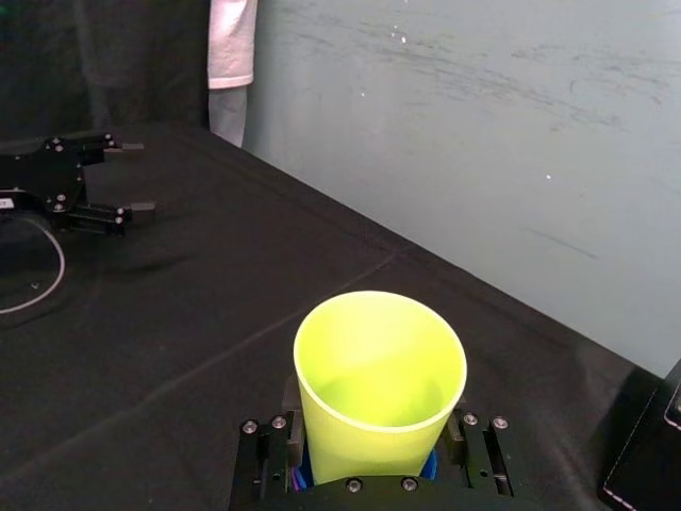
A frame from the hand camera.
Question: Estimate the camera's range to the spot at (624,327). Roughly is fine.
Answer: around 0.61 m

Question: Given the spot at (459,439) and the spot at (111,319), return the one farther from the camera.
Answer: the spot at (111,319)

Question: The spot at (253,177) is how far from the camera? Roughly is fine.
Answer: around 0.62 m

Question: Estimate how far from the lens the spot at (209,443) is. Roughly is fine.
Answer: around 0.28 m

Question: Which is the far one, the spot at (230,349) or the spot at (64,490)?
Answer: the spot at (230,349)

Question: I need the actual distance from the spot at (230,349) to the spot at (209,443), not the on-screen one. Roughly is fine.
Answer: around 0.08 m

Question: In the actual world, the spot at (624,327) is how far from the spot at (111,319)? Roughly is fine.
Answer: around 0.66 m

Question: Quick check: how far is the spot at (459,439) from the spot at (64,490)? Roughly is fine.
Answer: around 0.24 m

